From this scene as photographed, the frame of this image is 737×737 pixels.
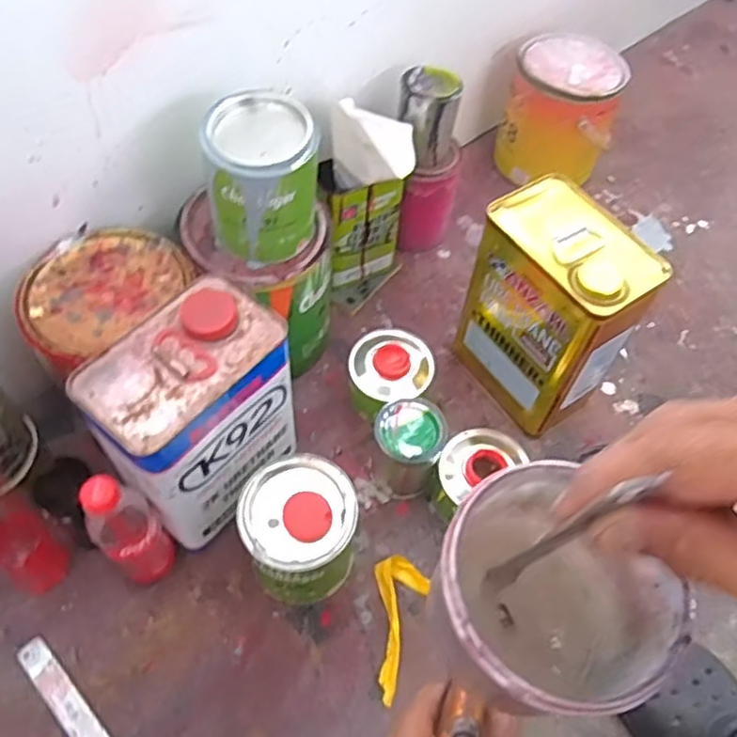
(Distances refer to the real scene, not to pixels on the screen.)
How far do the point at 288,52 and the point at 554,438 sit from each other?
1.785 ft

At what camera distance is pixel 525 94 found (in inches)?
38.83

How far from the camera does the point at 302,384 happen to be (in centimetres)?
85.9

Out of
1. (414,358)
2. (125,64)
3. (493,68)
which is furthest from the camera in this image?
(493,68)

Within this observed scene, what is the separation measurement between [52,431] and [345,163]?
45.0 centimetres

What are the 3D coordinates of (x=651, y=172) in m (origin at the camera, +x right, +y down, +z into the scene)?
(0.469, -0.324, 1.113)

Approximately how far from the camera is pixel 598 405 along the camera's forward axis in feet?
2.81

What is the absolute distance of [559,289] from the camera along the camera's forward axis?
0.64 m

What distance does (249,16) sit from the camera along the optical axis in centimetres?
69.3

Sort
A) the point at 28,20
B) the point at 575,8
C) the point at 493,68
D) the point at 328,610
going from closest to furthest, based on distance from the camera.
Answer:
the point at 28,20 < the point at 328,610 < the point at 493,68 < the point at 575,8

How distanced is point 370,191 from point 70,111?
1.116 ft

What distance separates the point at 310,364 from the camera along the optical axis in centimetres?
82.8

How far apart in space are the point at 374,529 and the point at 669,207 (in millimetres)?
714

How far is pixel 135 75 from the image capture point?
63.3cm

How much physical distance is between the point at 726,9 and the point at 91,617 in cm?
162.5

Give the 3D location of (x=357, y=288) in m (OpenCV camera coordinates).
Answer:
(-0.015, -0.113, 0.942)

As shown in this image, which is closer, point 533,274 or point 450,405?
point 533,274

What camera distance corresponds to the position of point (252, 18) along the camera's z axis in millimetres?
696

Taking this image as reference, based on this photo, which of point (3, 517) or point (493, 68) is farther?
point (493, 68)

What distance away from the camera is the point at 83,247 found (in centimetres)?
69.2

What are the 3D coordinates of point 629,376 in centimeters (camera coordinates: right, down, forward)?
(34.1, 1.0, 87.9)

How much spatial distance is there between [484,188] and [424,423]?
522 mm

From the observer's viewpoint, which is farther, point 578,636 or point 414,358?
point 414,358
